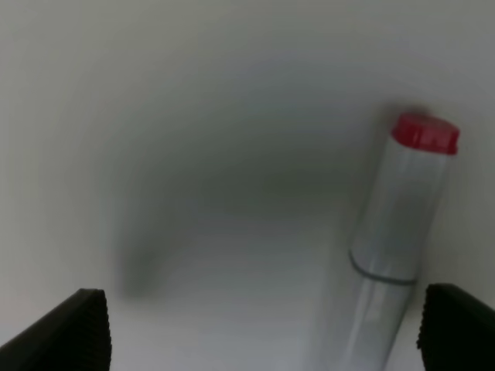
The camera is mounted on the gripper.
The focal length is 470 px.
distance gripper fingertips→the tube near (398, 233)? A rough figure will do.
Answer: 4 cm
